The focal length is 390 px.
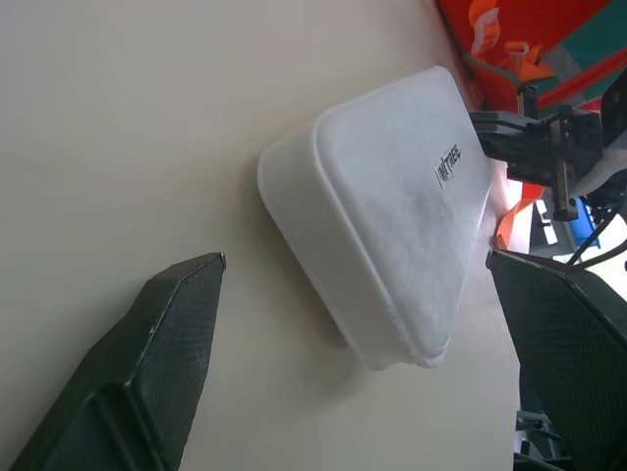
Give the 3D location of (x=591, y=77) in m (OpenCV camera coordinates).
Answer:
(0.243, -0.139, 0.336)

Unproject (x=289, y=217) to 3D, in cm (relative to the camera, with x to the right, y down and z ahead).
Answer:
(-0.6, -0.5, 10.5)

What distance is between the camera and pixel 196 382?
7.8 cm

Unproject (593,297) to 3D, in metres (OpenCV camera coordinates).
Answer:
(0.048, 0.011, 0.066)

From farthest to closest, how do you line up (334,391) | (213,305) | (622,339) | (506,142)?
(506,142) → (334,391) → (213,305) → (622,339)

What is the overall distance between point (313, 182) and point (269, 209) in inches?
0.77

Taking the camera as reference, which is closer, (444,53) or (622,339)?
(622,339)

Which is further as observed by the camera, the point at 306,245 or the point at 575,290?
the point at 306,245

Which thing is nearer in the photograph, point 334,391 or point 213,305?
point 213,305

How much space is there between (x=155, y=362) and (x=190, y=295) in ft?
0.054

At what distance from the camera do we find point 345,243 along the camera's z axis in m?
0.098

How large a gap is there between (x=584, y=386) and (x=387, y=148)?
0.081 metres

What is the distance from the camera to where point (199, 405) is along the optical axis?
92 millimetres

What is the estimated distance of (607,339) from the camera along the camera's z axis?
6.1cm

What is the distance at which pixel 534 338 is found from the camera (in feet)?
0.265

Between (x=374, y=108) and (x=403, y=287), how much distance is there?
0.058 meters

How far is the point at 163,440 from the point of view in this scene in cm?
6.2

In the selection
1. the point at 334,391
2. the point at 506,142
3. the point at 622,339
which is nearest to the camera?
the point at 622,339

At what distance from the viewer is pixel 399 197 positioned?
11.7 centimetres

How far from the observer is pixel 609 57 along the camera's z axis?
0.321m

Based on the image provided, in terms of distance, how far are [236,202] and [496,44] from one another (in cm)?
36.6

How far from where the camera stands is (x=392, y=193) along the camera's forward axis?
0.114 meters

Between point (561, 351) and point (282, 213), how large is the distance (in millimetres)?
71
